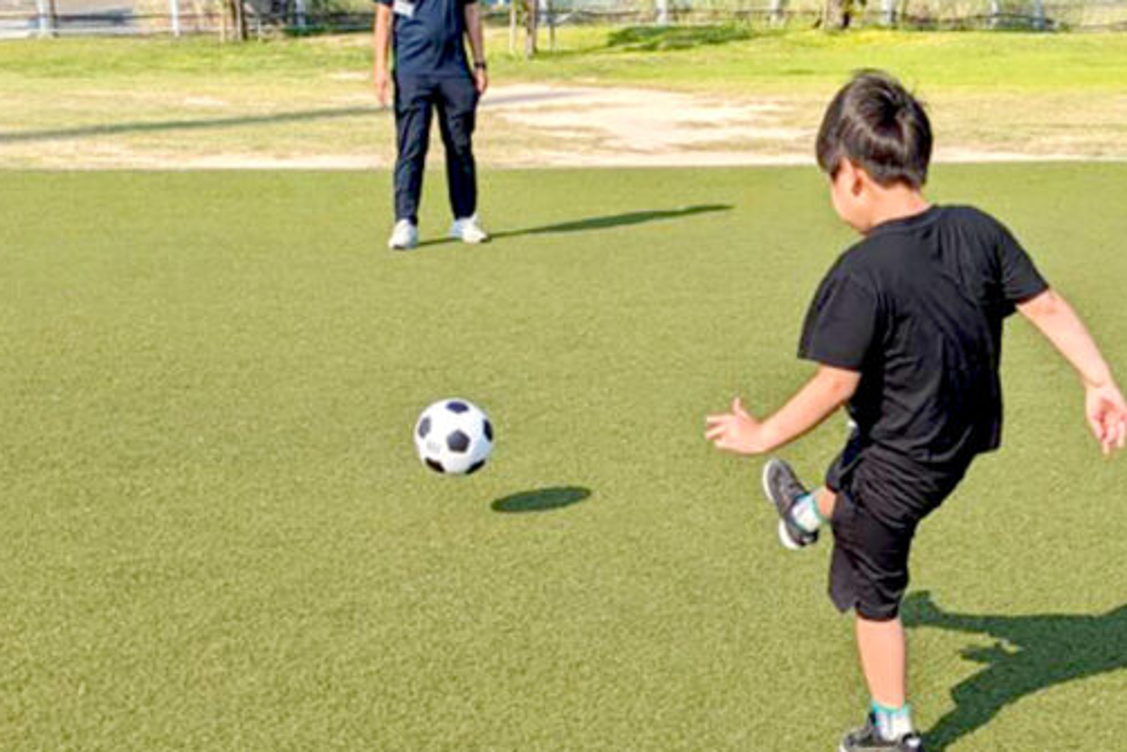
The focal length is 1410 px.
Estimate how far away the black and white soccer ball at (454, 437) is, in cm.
464.5
